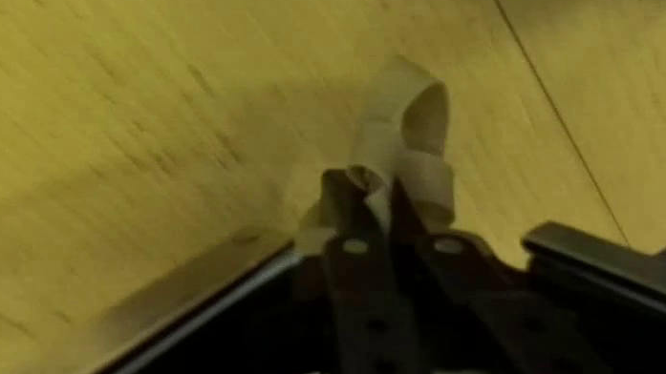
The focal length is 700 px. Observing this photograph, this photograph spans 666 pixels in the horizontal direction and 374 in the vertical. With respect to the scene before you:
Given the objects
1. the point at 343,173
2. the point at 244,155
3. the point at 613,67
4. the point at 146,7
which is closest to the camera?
the point at 343,173

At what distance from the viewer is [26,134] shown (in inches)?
8.73

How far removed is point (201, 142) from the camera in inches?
9.65

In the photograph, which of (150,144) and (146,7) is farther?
(150,144)

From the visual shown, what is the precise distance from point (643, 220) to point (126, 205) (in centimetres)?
23.7

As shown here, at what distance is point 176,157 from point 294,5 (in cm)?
6.9

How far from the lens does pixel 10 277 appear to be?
25.5cm

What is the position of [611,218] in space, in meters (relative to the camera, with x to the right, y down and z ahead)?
(0.125, 0.014, 0.339)

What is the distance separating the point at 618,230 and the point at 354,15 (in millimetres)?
184

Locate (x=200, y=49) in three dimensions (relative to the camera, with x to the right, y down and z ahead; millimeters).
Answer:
(-43, -45, 223)

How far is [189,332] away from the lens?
103mm

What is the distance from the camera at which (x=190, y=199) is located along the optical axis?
25.9 centimetres

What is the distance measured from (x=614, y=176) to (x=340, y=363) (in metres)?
0.256

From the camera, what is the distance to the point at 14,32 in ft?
0.657

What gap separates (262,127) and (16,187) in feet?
0.290

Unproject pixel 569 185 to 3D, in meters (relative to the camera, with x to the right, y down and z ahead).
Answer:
(0.100, -0.001, 0.315)

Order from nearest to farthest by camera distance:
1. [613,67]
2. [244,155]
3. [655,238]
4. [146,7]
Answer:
[146,7], [244,155], [613,67], [655,238]

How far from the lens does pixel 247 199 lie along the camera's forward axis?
0.267 metres

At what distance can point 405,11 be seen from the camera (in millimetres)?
238

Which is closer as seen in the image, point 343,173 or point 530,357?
point 530,357

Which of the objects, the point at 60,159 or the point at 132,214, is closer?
the point at 60,159

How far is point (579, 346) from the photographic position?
102mm

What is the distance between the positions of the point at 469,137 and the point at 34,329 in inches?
7.47
